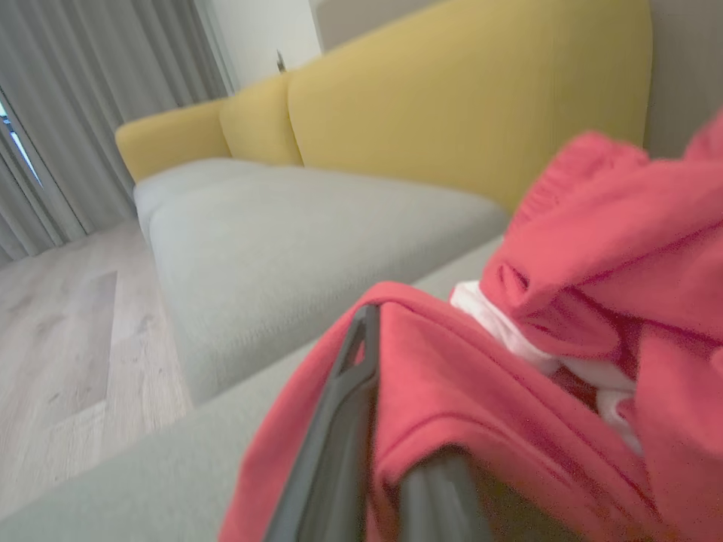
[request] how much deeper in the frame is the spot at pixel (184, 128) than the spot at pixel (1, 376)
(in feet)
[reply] 3.6 feet
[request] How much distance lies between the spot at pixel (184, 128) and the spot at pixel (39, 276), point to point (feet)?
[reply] 4.0 feet
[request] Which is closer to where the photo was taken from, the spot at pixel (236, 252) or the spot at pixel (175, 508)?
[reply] the spot at pixel (175, 508)
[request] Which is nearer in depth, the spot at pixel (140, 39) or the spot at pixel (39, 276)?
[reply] the spot at pixel (39, 276)
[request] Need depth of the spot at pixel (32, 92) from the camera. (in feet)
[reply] 8.5 feet
